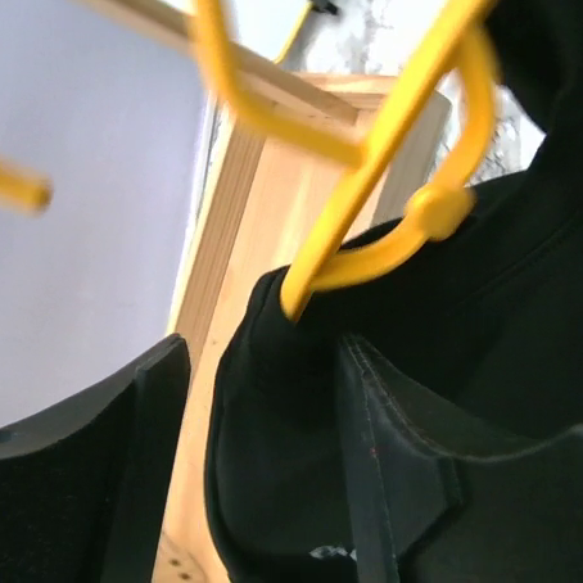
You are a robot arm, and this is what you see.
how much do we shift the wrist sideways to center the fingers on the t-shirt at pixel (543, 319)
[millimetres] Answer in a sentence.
To be in line with the t-shirt at pixel (543, 319), the fingertips should slide 85 millimetres to the right.
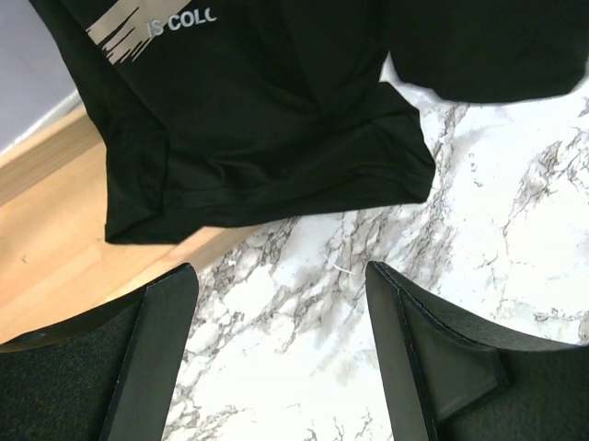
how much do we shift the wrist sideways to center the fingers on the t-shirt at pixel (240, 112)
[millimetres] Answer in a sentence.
To be in line with the t-shirt at pixel (240, 112), the fingertips should slide 46 millimetres to the left.
